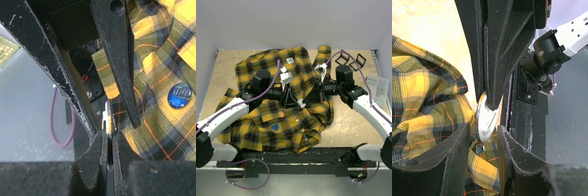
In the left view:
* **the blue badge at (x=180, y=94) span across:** 0.039 metres
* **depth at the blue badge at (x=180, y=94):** 0.407 metres
